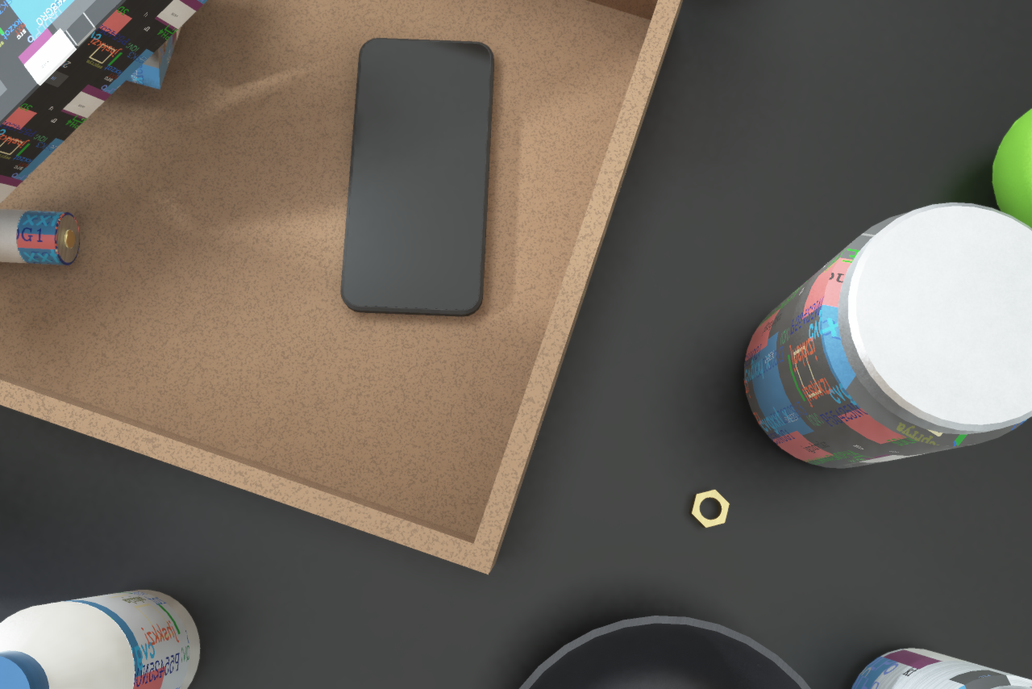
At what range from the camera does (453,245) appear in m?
0.48

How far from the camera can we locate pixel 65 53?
15.25 inches

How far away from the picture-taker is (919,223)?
0.34 m

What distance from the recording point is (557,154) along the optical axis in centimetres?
49.7

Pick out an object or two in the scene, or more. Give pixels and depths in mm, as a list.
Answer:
- jar [901, 342]: 330 mm
- phone [418, 178]: 486 mm

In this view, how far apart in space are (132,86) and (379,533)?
0.30 metres

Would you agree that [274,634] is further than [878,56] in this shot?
No

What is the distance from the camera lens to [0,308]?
48.2 centimetres

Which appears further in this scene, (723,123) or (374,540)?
(723,123)

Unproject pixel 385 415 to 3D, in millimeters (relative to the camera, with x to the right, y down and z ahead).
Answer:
(-64, 34, 472)

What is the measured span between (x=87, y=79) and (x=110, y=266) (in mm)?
110

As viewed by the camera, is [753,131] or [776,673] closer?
[776,673]

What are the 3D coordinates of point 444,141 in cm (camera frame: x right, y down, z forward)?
(-3.6, -10.3, 49.0)

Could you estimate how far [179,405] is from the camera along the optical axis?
473 millimetres

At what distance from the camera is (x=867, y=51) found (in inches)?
20.14

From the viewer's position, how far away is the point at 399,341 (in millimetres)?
479

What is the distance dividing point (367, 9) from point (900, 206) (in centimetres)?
29.6

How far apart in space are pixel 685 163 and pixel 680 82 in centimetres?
4.5
